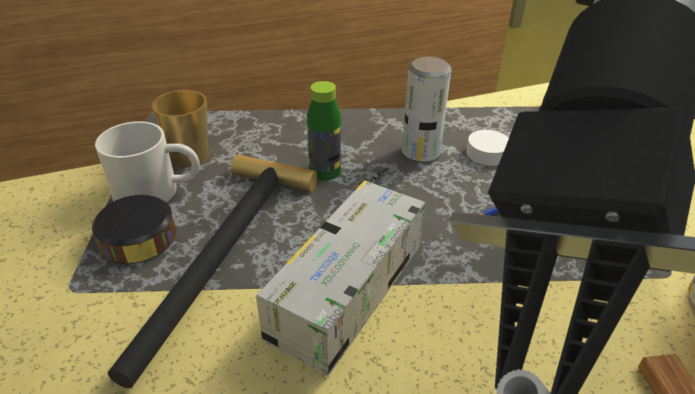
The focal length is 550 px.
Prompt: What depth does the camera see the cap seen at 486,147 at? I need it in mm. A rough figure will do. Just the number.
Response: 749

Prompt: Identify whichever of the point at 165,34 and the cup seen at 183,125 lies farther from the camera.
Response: point at 165,34

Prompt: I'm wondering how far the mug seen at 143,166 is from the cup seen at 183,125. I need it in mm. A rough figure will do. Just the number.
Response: 84

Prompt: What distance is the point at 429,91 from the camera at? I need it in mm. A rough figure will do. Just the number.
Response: 685

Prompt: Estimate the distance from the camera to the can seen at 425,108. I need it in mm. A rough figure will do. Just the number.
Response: 701

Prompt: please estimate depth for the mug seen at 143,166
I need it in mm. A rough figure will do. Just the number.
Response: 641

